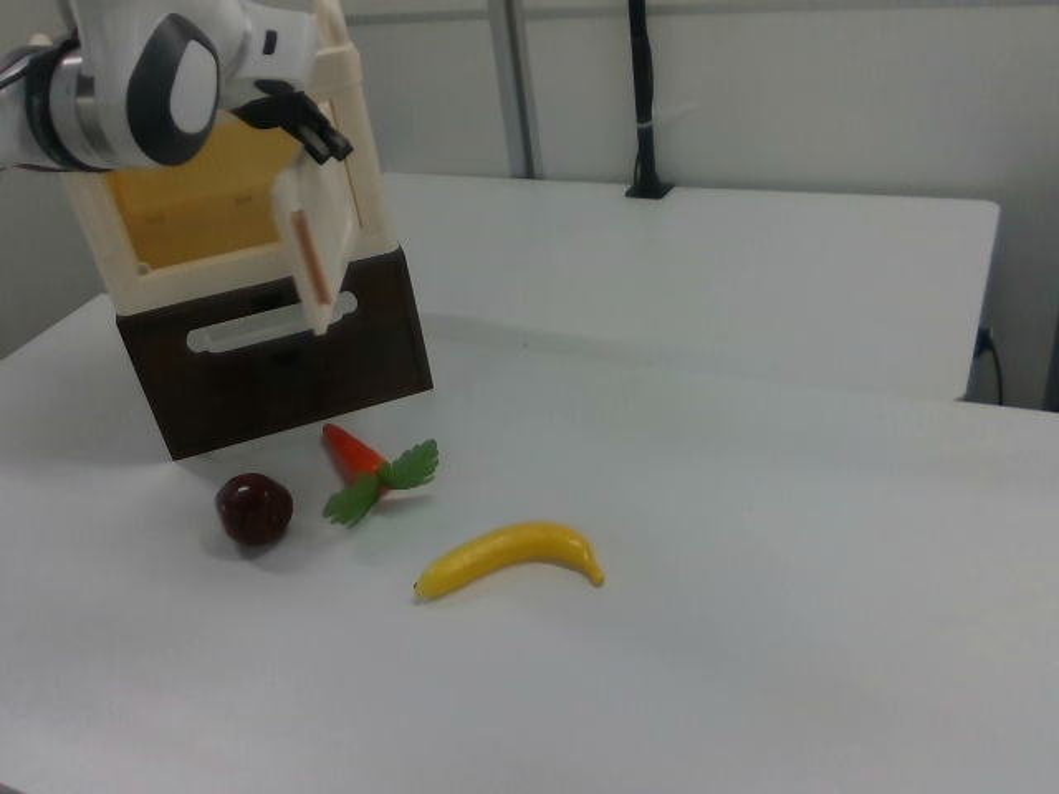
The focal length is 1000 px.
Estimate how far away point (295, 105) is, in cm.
93.4
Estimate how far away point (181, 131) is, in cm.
77.4
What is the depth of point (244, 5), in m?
0.862
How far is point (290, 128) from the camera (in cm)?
95.0
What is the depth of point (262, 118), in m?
0.925
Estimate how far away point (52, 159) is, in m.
0.806
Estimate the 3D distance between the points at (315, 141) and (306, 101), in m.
0.040
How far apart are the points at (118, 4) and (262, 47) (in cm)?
13.6
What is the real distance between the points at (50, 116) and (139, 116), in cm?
8.1
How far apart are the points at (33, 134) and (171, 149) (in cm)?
11.2
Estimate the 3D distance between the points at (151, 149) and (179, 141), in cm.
2.2
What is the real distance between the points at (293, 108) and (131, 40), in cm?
20.3
